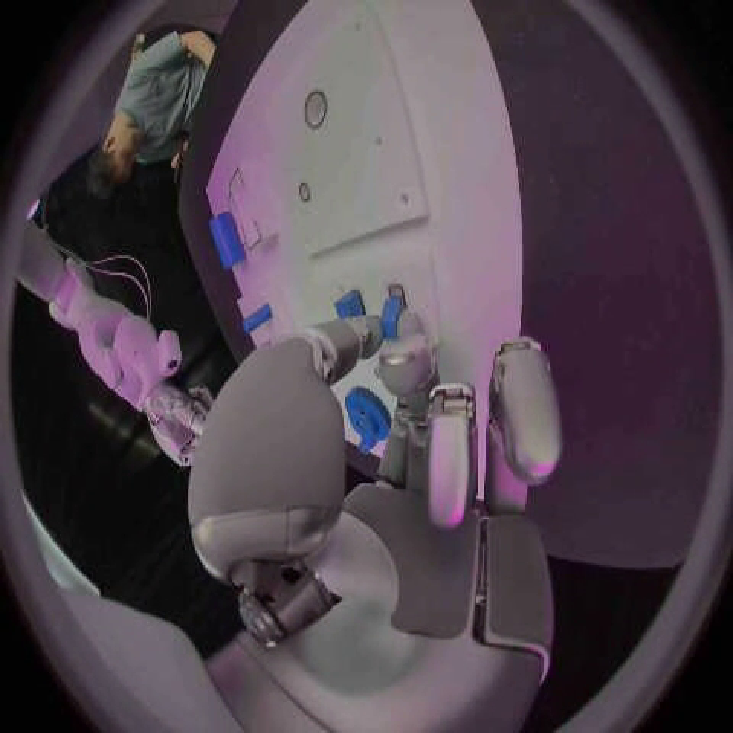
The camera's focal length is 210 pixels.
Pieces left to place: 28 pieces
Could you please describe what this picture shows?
A robotic hand reaches towards blue objects on a pale table, while another robotic arm and a person are visible off to one side.
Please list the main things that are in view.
The view includes a robotic hand, a second robotic arm, a pale table with a panel, several blue objects and a person.
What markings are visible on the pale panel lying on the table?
The pale panel bears dark-rimmed circles and a few small dots.
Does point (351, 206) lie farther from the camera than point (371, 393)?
No
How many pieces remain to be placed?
28 pieces
